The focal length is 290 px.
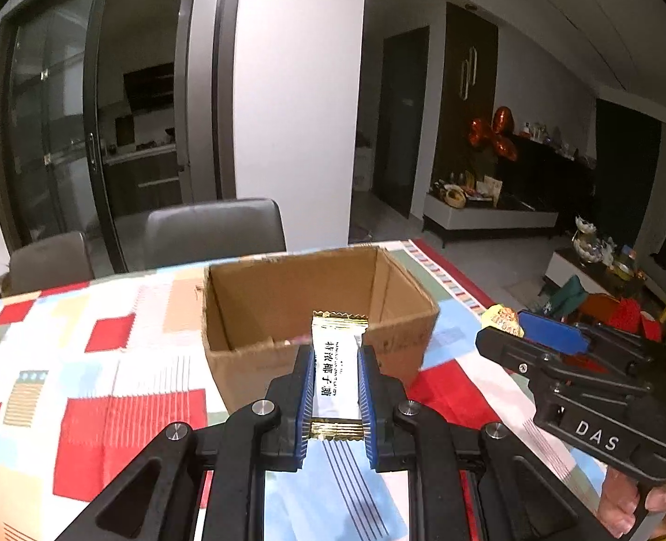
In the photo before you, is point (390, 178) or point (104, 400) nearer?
point (104, 400)

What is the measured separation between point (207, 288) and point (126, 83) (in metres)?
3.612

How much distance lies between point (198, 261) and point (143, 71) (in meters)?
3.194

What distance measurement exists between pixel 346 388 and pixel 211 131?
4.619 feet

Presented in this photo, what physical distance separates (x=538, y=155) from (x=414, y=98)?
1.582 metres

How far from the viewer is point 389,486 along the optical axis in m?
0.242

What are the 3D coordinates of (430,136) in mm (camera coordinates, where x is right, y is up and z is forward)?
(892, 1238, 2333)

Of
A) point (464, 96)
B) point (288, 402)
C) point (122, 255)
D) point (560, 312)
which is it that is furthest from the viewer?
point (464, 96)

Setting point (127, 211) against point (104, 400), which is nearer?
point (104, 400)

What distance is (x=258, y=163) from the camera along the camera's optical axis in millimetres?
1251

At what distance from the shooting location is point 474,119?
84.31 inches

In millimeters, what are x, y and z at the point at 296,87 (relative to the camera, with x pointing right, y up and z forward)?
(-166, 831, 1107)

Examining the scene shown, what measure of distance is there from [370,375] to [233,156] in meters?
1.319

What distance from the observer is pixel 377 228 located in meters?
2.653

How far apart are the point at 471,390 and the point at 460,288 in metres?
0.272

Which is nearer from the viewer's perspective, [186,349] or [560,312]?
[186,349]

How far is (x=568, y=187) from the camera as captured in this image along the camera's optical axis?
9.207ft

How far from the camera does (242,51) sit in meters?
0.937

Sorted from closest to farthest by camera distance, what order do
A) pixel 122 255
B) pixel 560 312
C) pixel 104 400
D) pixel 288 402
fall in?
pixel 288 402, pixel 104 400, pixel 560 312, pixel 122 255

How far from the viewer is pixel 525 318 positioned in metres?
0.160

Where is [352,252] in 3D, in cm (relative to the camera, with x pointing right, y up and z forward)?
(2.5, 2.4, 37.7)

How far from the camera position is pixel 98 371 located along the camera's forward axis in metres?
0.326

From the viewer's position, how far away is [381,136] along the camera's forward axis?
3.233 metres
